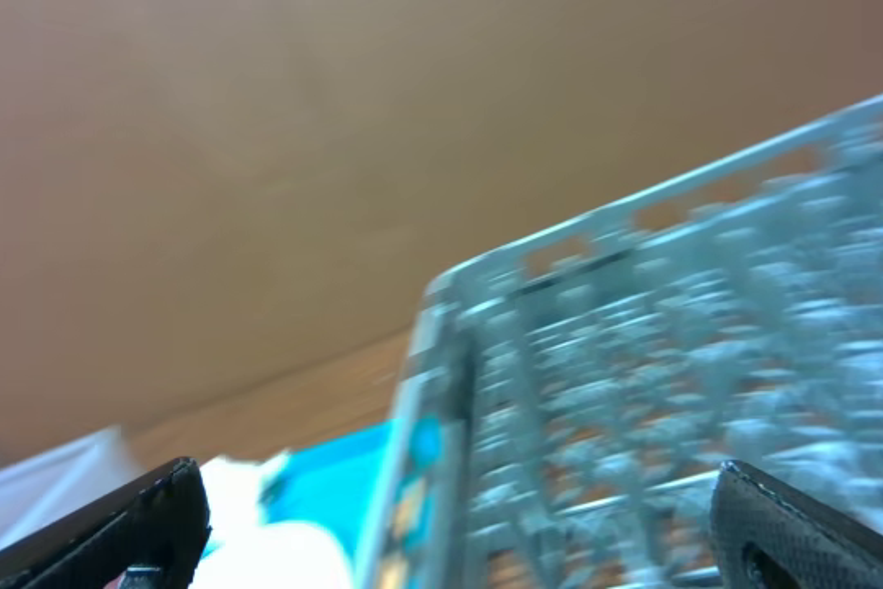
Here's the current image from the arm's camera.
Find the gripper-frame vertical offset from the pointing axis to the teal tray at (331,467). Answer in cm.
down 26.2
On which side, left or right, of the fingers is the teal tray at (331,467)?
left
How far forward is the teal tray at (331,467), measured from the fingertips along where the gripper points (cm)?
28.7
